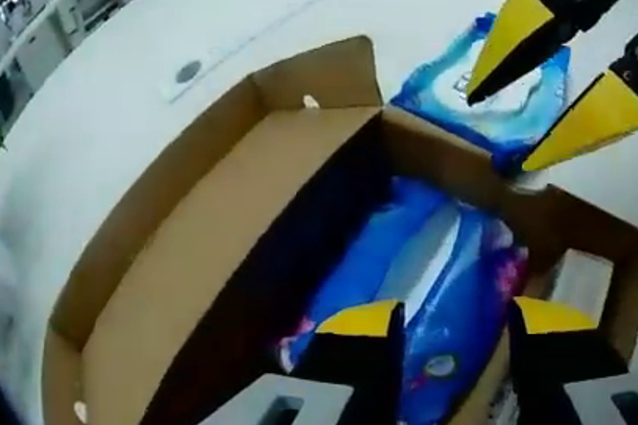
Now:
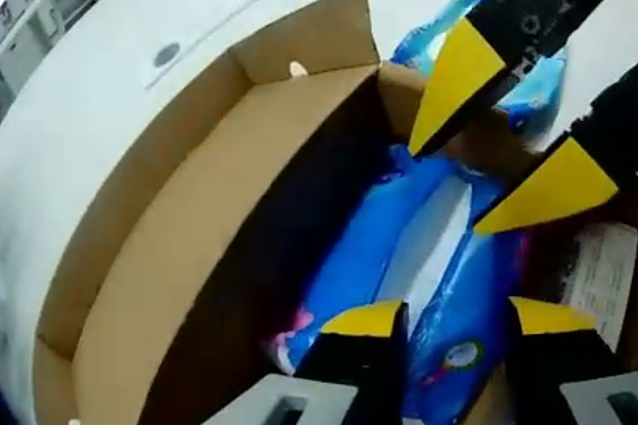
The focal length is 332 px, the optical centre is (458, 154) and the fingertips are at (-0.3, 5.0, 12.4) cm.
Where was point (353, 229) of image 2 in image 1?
[354, 252]
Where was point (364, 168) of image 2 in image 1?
[366, 198]
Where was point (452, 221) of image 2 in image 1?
[440, 249]
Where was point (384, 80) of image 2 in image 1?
[387, 120]
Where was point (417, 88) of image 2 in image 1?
[414, 129]
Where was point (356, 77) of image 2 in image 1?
[363, 115]
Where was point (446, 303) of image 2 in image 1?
[429, 318]
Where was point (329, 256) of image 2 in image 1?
[332, 274]
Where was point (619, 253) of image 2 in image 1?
[593, 282]
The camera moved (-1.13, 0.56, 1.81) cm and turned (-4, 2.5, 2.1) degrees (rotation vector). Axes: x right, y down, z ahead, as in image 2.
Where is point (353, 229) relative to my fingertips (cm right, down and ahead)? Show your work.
Same point in image 1: (354, 252)
Lens distortion: too large to triangulate
Depth ≈ 14.2 cm
Right of the camera ≈ -4.7 cm
Down from the camera ≈ 3.4 cm
Offset = (right, down, depth) − fingertips = (-4.7, 3.4, 14.2) − (-0.3, 5.0, 12.4) = (-4.4, -1.6, 1.8) cm
Between the fingers? no
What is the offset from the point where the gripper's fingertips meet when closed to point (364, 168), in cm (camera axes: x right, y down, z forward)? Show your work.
Same point in image 1: (366, 198)
Lens distortion: too large to triangulate
Depth ≈ 15.5 cm
Right of the camera = (x − centre x) × depth / focal length = (364 − 458) × 15.5 / 332 = -4.4 cm
Down from the camera = (y − centre y) × depth / focal length = (168 − 154) × 15.5 / 332 = 0.7 cm
Offset = (right, down, depth) − fingertips = (-4.4, 0.7, 15.5) − (-0.3, 5.0, 12.4) = (-4.1, -4.3, 3.1) cm
Between the fingers? no
